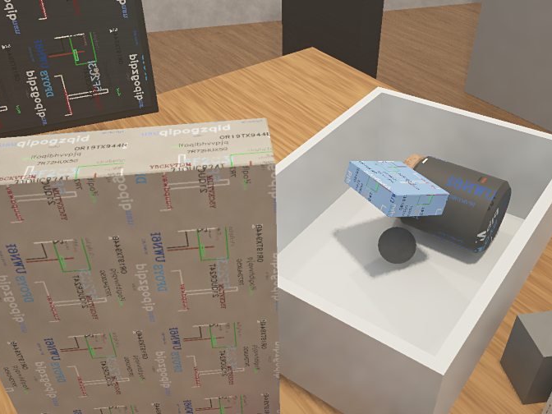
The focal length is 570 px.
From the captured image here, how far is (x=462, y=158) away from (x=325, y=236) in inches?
8.05

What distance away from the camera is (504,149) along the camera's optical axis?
705mm

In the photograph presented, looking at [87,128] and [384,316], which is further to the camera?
[87,128]

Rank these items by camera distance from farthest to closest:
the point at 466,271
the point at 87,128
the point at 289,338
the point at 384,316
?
the point at 87,128 > the point at 466,271 > the point at 384,316 > the point at 289,338

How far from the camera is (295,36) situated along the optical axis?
2.55 meters

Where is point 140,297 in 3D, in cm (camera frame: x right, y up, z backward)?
(-8.5, -5.7, -35.4)

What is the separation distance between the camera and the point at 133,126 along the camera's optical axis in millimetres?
949

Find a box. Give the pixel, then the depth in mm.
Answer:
[396, 188], 594 mm

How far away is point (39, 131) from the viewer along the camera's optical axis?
74.3 cm

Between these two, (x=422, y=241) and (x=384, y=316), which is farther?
(x=422, y=241)

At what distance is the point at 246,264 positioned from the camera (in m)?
0.35

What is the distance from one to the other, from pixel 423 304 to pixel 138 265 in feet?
1.26

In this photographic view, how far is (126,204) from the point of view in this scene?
0.31m

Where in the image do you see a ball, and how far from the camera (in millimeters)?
(397,245), 650 millimeters

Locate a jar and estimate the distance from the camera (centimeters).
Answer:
(465,204), 64.4 centimeters

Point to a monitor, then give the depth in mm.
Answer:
(1, 75), 686 mm

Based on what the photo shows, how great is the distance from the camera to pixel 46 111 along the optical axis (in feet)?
2.40

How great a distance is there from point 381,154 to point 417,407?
434mm

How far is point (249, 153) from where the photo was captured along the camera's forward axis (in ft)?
1.02

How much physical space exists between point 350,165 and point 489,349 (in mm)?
236

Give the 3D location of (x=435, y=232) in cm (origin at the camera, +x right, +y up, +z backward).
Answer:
(18.6, -2.9, -67.8)
